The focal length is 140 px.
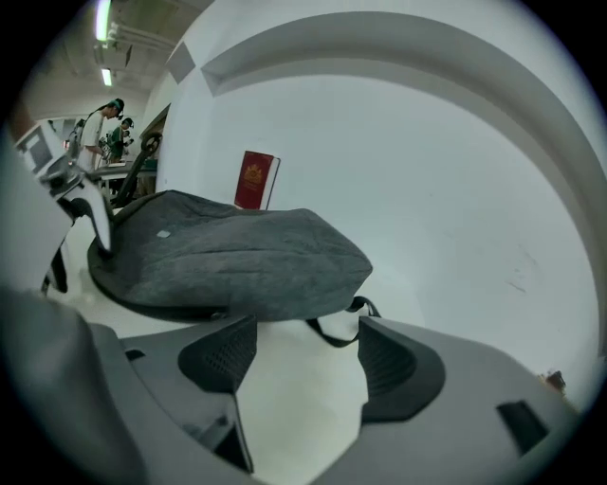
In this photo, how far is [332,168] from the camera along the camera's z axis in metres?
0.39

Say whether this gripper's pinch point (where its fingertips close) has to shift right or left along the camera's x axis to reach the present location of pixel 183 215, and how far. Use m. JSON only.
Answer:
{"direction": "left", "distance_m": 0.262}

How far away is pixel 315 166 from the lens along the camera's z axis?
412 millimetres

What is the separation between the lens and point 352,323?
20.3 centimetres

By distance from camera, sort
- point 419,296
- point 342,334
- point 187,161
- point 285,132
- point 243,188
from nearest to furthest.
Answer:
point 342,334, point 419,296, point 285,132, point 243,188, point 187,161

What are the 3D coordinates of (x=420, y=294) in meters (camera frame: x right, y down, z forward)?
(0.344, 0.148, 0.348)

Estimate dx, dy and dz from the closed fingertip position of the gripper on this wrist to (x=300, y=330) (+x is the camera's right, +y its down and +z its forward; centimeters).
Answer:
(0.0, 5.7, 6.2)

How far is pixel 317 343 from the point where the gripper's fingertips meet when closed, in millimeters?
91

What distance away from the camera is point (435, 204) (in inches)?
11.24

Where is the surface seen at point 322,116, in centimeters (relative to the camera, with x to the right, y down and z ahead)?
(5.5, -40.3, 35.6)

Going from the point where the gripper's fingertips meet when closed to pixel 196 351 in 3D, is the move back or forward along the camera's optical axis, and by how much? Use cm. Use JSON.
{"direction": "back", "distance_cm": 6.8}

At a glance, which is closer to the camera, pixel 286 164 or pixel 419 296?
pixel 419 296

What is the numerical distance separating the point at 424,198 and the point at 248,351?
44.9 centimetres

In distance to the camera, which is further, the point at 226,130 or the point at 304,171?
the point at 226,130

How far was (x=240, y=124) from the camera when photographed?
0.50 meters

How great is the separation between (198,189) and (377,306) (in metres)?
1.09

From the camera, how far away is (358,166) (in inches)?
13.97

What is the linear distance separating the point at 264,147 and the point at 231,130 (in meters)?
0.27

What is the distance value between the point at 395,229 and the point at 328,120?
381mm

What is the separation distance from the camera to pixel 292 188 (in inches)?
18.35

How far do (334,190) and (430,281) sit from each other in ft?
1.28

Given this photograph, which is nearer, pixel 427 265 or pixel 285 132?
pixel 427 265

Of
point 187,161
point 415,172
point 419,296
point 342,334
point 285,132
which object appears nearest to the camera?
point 342,334

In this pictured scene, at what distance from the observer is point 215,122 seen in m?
0.58

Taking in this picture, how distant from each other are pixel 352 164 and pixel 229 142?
0.59 meters

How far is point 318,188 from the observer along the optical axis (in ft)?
1.40

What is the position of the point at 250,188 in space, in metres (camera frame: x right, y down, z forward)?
(-0.206, -0.211, 0.502)
